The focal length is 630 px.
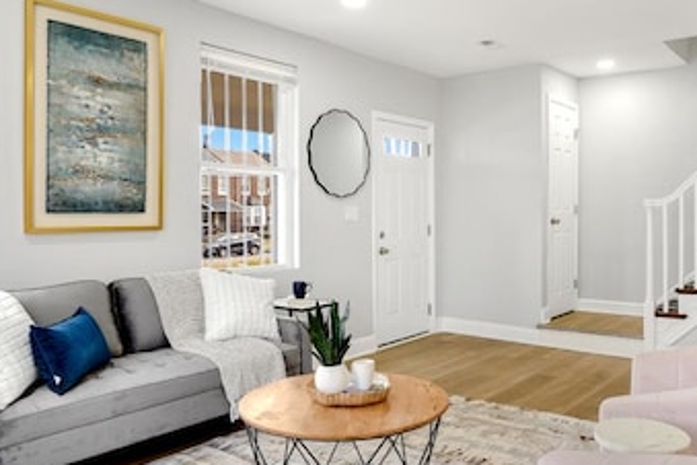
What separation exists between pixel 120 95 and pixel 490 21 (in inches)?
99.8

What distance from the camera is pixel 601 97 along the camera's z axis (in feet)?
20.9

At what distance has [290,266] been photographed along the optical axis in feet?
16.4

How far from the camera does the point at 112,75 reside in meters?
3.90

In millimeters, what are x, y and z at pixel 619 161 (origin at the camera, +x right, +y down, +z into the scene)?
(2860, -747, 6303)

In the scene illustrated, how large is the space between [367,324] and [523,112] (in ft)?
8.02

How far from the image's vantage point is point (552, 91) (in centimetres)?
592

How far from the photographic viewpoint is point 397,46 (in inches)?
206

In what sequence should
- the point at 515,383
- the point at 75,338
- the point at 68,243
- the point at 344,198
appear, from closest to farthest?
the point at 75,338 < the point at 68,243 < the point at 515,383 < the point at 344,198

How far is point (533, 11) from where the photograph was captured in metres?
4.21

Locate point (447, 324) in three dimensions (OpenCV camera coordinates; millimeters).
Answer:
(1023, 918, 6355)

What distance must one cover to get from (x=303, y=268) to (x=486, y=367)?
1.64 metres

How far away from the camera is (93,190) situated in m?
3.86

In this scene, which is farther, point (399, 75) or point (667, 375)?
point (399, 75)

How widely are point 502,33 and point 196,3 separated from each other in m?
2.25

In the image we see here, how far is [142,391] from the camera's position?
3.17 meters

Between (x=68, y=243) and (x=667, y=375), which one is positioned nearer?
(x=667, y=375)

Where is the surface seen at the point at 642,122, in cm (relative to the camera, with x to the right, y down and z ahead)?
(304, -113, 613)

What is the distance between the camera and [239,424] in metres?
3.91

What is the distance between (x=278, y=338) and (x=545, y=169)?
10.4 ft

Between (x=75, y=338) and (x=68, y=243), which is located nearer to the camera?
(x=75, y=338)

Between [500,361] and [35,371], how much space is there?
3.39 m

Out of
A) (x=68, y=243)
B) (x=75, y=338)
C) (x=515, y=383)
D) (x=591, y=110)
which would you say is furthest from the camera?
(x=591, y=110)
